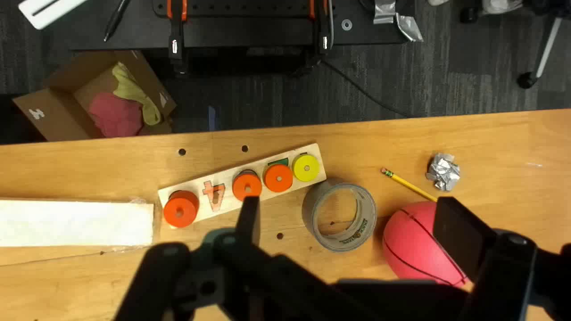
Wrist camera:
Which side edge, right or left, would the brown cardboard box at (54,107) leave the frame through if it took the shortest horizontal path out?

Left.

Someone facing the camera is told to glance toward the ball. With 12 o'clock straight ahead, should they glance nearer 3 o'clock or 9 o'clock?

9 o'clock.

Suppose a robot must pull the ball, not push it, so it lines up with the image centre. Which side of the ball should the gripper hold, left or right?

Left.

